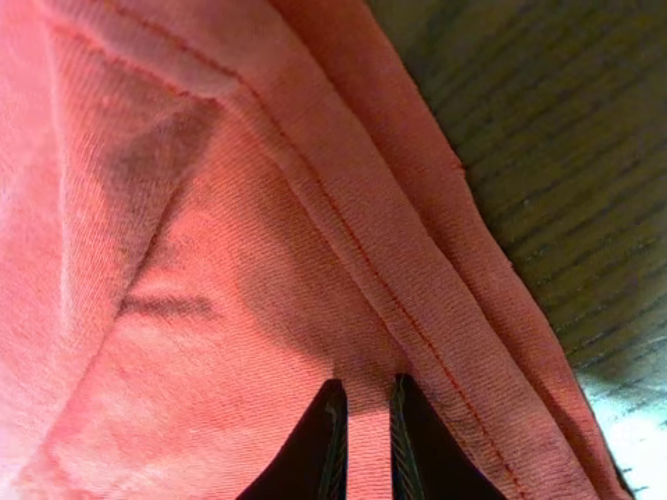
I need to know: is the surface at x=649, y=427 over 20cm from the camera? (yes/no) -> No.
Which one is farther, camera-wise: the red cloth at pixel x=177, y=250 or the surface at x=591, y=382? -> The red cloth at pixel x=177, y=250.
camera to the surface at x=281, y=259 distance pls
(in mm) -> 91mm.
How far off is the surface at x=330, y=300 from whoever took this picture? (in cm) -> 9.0cm.
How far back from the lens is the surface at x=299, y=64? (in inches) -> 3.3in.
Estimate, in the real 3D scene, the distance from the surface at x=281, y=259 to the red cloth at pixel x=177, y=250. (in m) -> 0.026m.
